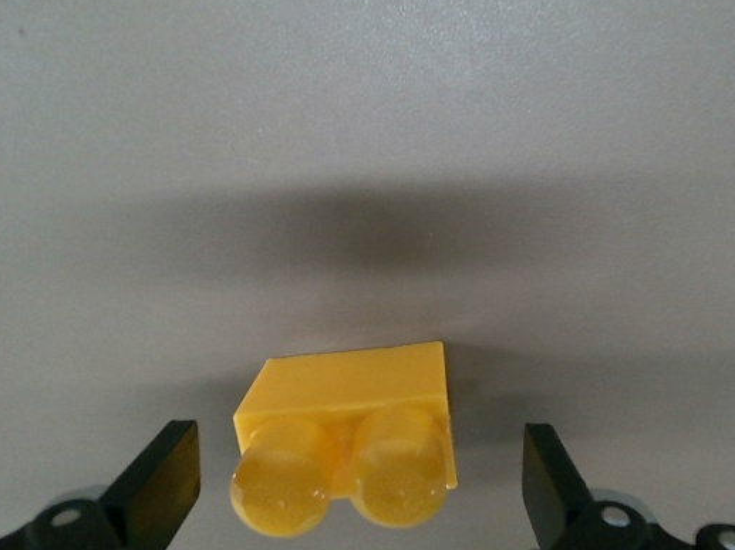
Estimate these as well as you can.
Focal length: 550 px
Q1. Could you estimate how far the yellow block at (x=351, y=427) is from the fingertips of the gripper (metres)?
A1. 0.013 metres

